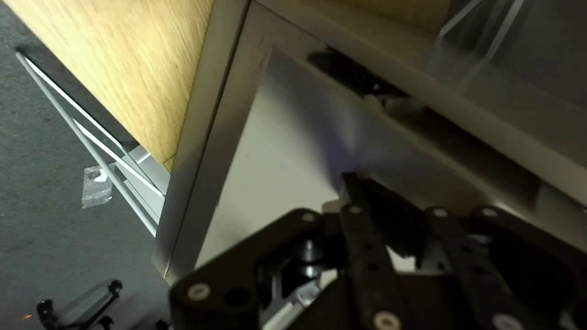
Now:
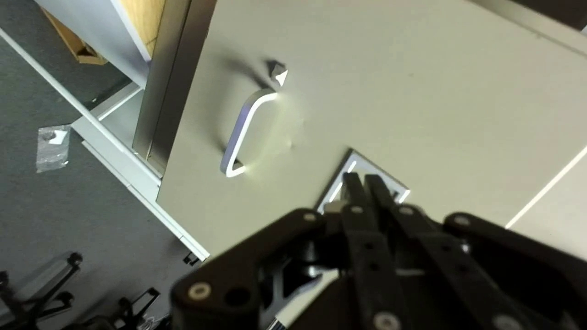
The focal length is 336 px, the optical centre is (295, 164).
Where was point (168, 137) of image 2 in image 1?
[188, 254]
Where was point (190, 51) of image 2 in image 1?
[213, 172]
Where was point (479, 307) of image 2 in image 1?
on the gripper
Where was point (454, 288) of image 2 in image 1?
on the gripper
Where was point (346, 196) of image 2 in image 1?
on the gripper
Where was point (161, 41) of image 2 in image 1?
[182, 154]
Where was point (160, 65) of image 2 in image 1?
[181, 178]
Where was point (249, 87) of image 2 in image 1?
hidden
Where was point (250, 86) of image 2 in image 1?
hidden
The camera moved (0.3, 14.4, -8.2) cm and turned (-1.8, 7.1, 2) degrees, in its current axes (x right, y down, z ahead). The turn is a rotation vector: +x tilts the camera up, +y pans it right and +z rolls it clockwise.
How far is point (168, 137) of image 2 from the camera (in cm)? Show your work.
Same point in image 1: (188, 254)
Lens distortion: small
With the camera's turn undone = (188, 254) rotated by (1.8, -7.1, -2) degrees = (144, 251)
Disparity in y = 251 − 137 = 114 px
Pixels from centre = 251 − 164 = 87 px
Depth = (focal length × move down − pixels from centre × move ahead) / disparity = (336 × 14.4 − 87 × (-8.2)) / 114 = (4838.4 − (-713.4)) / 114 = 5551.8 / 114 = 48.7 cm
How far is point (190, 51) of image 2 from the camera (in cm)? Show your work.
Same point in image 1: (213, 172)
Lens distortion: small
With the camera's turn undone = (213, 172) rotated by (1.8, -7.1, -2) degrees = (167, 165)
Disparity in y = 165 − 51 = 114 px
Pixels from centre = 165 − 164 = 1 px
Depth = (focal length × move down − pixels from centre × move ahead) / disparity = (336 × 14.4 − 1 × (-8.2)) / 114 = (4838.4 − (-8.2)) / 114 = 4846.6 / 114 = 42.5 cm
